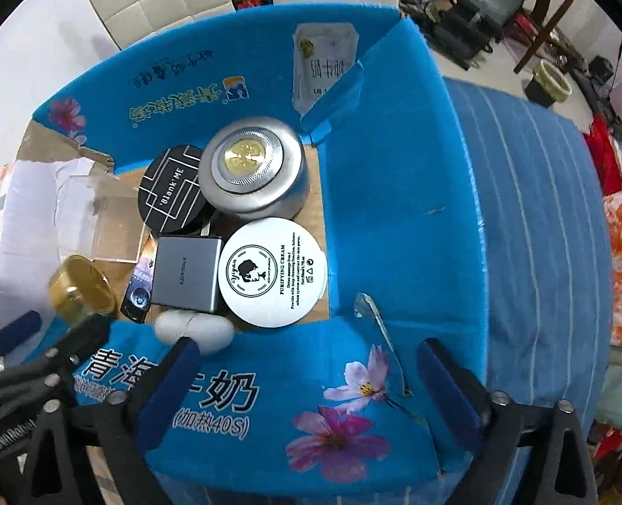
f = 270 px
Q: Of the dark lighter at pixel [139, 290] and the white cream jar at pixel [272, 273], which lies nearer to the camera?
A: the white cream jar
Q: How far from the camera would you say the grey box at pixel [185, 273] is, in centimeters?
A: 15.7 centimeters
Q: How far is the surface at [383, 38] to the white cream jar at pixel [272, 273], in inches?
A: 5.9 inches
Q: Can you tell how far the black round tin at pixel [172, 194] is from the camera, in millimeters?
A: 170 millimeters
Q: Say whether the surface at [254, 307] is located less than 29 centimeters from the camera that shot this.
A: yes
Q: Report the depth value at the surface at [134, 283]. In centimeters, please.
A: 17.9 centimeters
